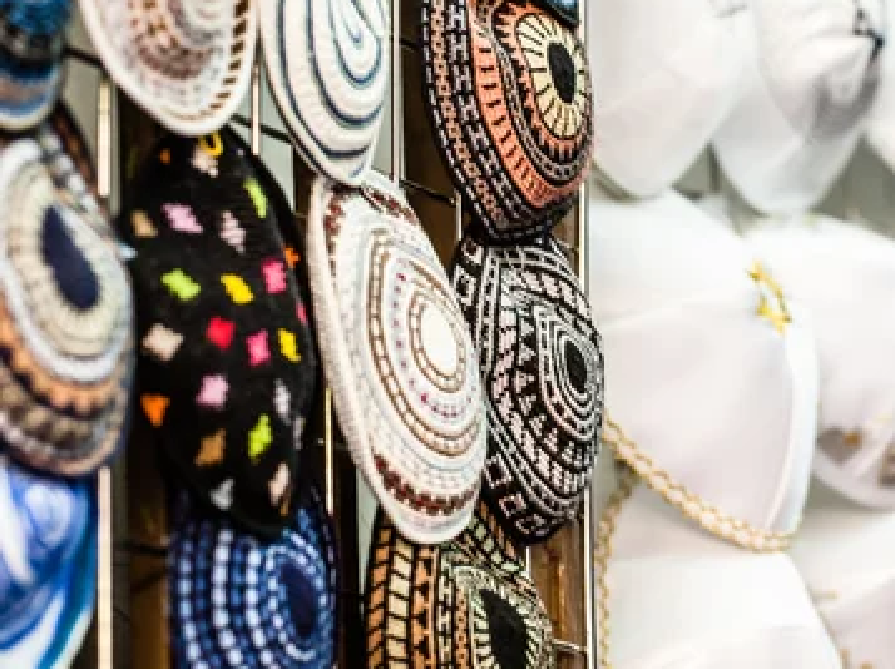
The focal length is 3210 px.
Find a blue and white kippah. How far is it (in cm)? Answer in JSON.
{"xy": [322, 21], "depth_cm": 139.0}
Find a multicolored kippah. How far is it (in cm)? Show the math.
Position in the image: (219, 324)
Endpoints: (199, 139), (254, 529)
Size in pixels = sqrt((254 - 199)^2 + (529 - 139)^2) = 394 px
Actual size ≈ 15.9 cm
Depth = focal length * actual size / size in pixels = 3210 * 15.9 / 394 = 129.5 cm
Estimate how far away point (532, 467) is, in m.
1.511
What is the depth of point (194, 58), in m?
1.303
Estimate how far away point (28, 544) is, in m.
1.175
